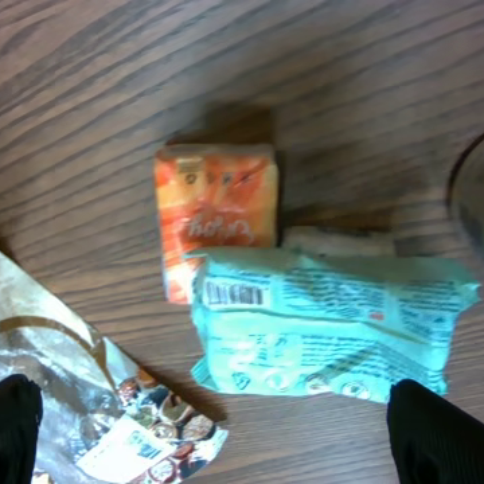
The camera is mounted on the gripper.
> Say whether the barcode seen at column 225, row 295 is less than 23 cm from the pincer tips. True or false?
True.
